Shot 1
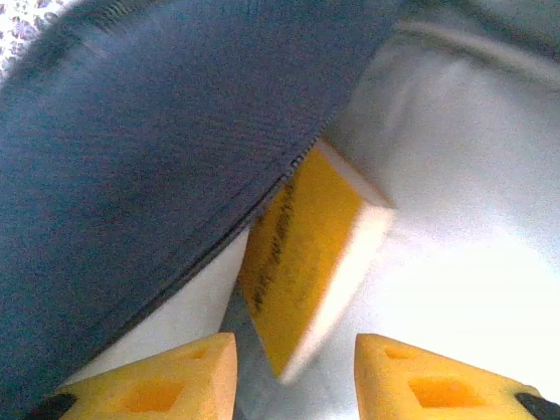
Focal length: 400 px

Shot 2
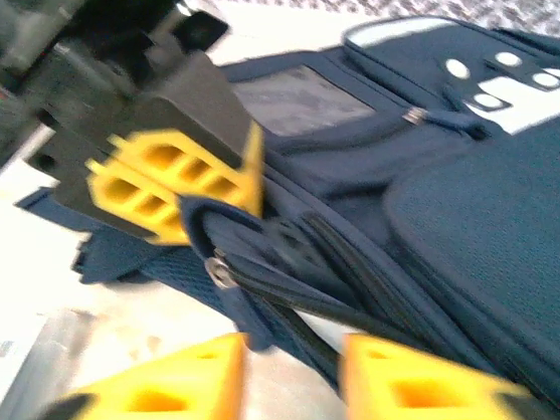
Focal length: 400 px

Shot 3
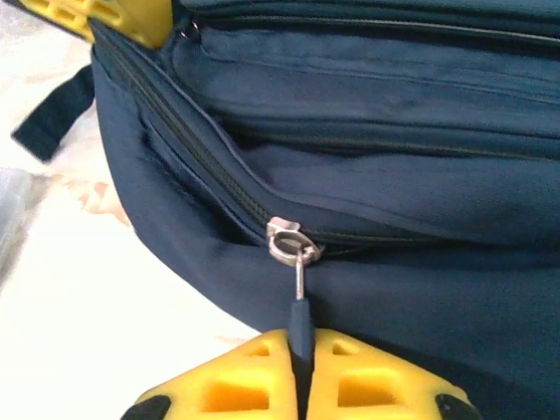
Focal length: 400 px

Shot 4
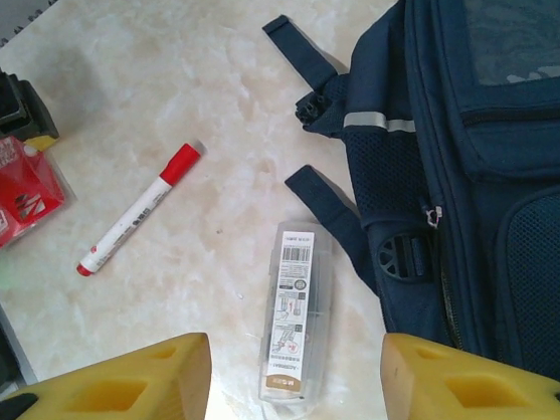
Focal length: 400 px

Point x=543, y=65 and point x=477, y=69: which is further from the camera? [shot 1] Point x=477, y=69.
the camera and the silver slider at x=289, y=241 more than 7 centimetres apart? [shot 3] Yep.
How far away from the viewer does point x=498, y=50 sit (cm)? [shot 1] 13.7 centimetres.
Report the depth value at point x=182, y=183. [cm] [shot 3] 14.3 centimetres.
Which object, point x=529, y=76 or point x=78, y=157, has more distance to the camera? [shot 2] Point x=529, y=76.
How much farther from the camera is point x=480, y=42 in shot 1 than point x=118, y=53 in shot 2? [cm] 3.2 centimetres.
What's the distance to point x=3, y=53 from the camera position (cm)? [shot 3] 38.9 centimetres.
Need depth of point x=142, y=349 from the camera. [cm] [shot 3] 15.4 centimetres.
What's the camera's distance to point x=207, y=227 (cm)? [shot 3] 13.1 centimetres.
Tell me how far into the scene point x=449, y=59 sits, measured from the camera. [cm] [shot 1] 15.5 centimetres.
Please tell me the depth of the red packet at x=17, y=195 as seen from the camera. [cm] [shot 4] 38.6 centimetres.
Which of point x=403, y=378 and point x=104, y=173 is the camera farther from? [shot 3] Point x=104, y=173.
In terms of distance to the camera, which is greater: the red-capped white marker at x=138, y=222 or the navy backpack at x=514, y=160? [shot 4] The red-capped white marker.
